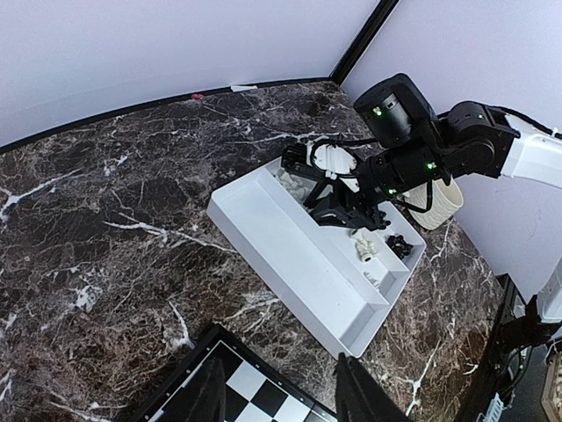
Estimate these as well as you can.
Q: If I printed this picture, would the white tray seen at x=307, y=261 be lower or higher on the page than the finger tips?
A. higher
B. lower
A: A
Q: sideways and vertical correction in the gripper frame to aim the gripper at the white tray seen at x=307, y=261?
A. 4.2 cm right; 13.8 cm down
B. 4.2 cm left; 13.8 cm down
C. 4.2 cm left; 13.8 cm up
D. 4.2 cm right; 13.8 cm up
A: A
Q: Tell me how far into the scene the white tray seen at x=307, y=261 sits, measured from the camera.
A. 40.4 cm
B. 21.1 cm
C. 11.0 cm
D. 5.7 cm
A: A
